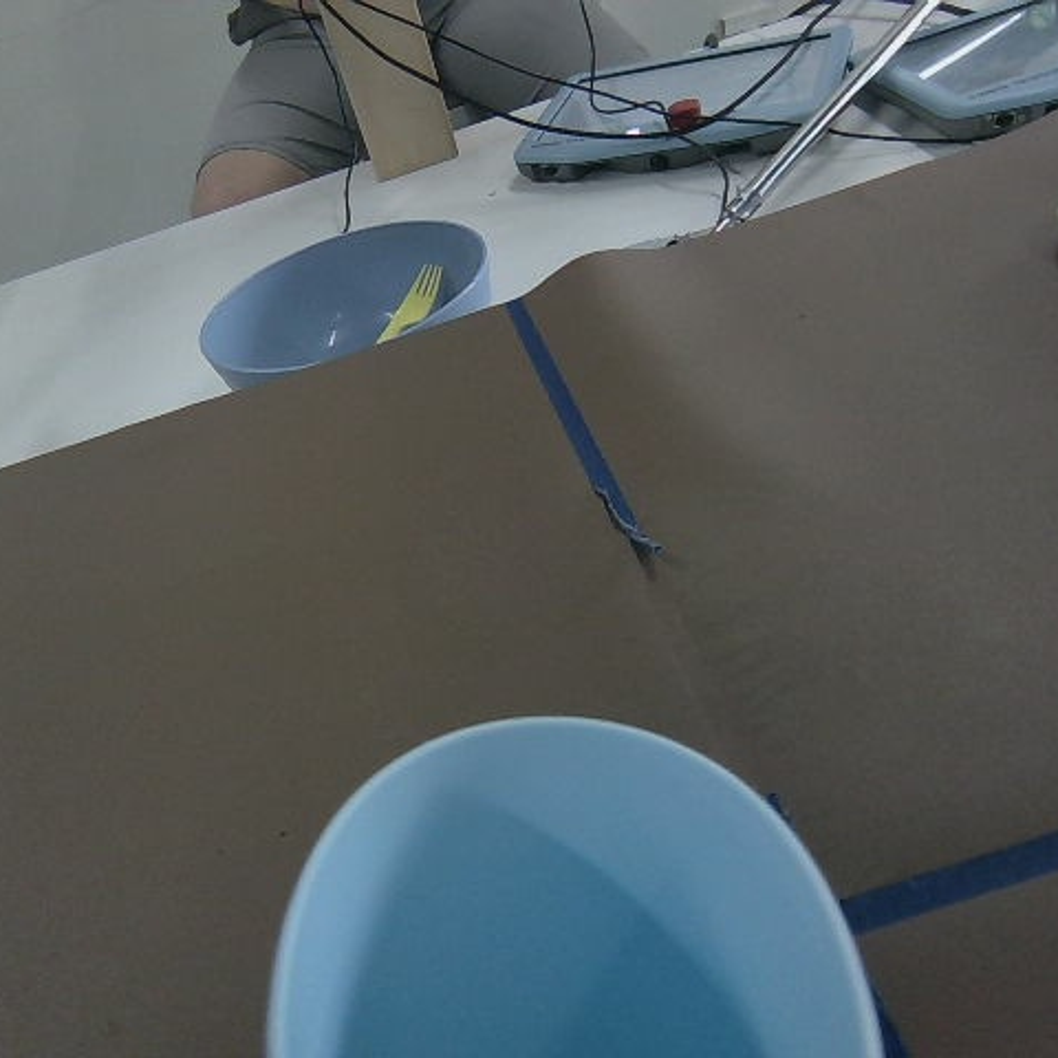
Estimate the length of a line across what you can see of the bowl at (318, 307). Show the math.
Real span ~ 19.4 cm
Edges: (202, 344), (485, 246)
Span in pixels = sqrt((485 - 202)**2 + (344 - 246)**2) = 299 px
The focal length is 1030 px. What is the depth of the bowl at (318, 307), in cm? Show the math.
Depth = focal length * real span / span in pixels = 1030 * 19.4 / 299 = 66.8 cm
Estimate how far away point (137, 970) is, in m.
0.305
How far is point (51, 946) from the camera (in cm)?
32.0
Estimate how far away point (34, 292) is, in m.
1.137
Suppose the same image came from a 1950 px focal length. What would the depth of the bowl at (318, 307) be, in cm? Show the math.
Depth = focal length * real span / span in pixels = 1950 * 19.4 / 299 = 126.5 cm
